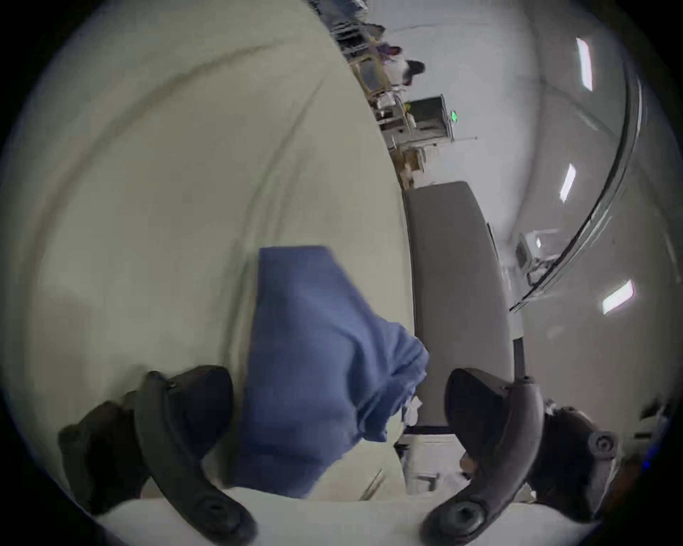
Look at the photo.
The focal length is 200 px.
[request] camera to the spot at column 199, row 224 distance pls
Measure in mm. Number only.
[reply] 86
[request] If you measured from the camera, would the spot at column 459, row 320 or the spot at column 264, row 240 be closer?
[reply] spot at column 264, row 240
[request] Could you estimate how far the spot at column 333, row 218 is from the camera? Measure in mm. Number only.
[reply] 236
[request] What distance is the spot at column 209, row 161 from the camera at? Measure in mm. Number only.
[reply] 90
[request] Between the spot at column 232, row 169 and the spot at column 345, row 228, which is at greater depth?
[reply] spot at column 345, row 228
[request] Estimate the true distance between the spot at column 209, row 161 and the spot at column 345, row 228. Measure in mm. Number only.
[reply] 195
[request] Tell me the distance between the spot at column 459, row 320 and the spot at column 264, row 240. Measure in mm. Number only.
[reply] 991
